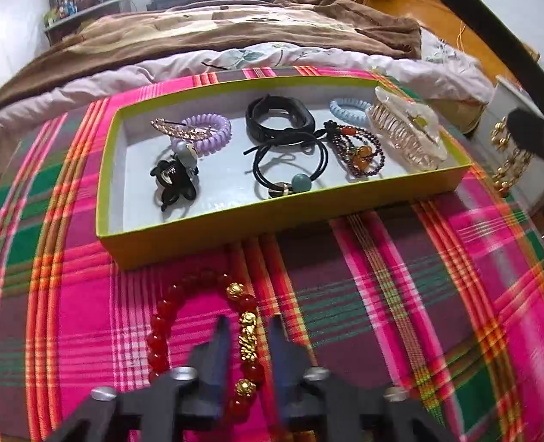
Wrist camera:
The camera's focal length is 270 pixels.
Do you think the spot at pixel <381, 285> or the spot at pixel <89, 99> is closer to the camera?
spot at pixel <381, 285>
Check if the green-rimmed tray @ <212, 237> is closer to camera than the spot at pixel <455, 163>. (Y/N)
Y
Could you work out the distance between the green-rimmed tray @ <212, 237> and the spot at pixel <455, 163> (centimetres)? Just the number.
21.9
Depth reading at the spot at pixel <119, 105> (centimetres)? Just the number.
26.4
